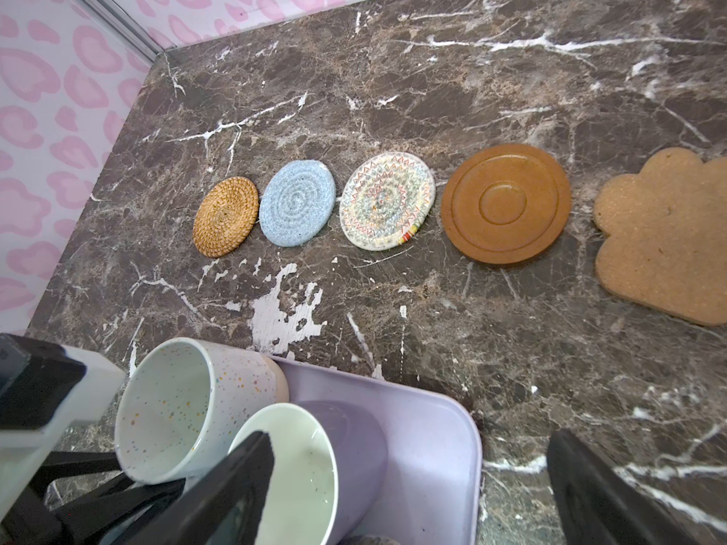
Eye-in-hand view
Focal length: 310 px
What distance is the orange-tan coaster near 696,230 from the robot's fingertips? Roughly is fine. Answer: 25 centimetres
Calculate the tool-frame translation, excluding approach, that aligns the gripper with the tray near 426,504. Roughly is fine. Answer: Right by 2 centimetres and down by 16 centimetres
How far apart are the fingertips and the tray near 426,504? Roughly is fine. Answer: 18 centimetres
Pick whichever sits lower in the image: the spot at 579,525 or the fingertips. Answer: The spot at 579,525
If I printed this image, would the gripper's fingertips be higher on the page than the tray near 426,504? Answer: Yes
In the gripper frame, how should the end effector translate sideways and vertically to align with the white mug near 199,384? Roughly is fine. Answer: Left by 17 centimetres and down by 11 centimetres
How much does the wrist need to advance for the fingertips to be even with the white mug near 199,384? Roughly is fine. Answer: 13 centimetres
